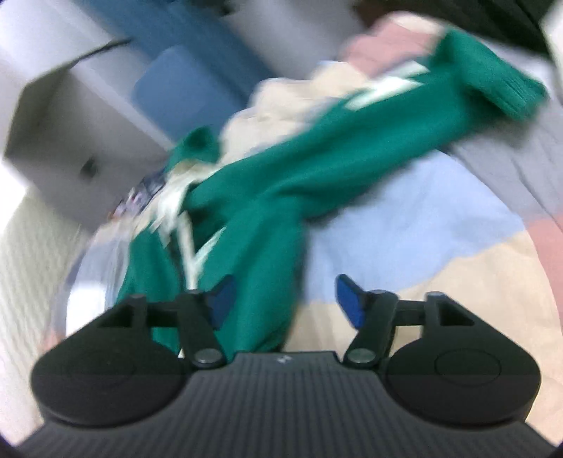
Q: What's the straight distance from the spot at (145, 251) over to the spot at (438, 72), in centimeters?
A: Straight line: 54.9 centimeters.
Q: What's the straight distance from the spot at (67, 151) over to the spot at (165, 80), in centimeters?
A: Straight line: 73.1 centimeters.
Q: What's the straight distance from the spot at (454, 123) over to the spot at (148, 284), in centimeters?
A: Straight line: 49.8 centimeters.
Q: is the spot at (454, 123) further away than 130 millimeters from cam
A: yes
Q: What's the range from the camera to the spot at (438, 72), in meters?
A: 0.205 meters.
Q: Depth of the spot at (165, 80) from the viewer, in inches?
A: 41.6 inches.
